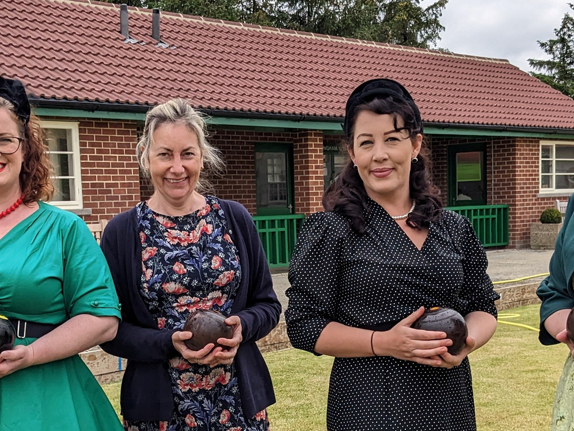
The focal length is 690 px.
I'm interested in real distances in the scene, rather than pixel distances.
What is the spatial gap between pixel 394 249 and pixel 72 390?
1.21 m

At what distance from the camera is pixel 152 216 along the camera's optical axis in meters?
2.71

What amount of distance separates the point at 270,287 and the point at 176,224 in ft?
1.60

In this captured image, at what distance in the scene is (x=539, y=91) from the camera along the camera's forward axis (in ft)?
57.4

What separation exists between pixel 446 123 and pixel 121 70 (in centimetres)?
626

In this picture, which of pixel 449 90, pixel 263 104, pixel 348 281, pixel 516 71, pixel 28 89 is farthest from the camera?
pixel 516 71

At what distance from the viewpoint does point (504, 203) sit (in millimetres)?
15273

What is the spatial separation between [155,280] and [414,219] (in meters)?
0.99

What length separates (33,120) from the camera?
99.7 inches

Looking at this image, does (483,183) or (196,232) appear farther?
(483,183)

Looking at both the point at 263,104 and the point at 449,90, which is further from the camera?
the point at 449,90

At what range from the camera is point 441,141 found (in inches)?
651

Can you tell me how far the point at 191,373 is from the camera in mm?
2632

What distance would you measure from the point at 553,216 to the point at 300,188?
609cm

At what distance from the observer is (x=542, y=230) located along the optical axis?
14931mm

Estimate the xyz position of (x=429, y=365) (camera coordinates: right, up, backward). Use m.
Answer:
(0.48, -0.50, -2.30)

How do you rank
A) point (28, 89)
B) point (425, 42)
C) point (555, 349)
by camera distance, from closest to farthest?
point (28, 89) → point (555, 349) → point (425, 42)

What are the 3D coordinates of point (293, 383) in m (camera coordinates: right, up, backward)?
(0.05, -1.40, -5.71)

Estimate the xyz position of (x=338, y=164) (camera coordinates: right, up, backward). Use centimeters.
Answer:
(108, 107, -1434)

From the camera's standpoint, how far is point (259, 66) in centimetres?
1342

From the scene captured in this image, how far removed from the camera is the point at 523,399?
5154 mm

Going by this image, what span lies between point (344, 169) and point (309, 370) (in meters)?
3.82

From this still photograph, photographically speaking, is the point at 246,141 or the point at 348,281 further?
the point at 246,141
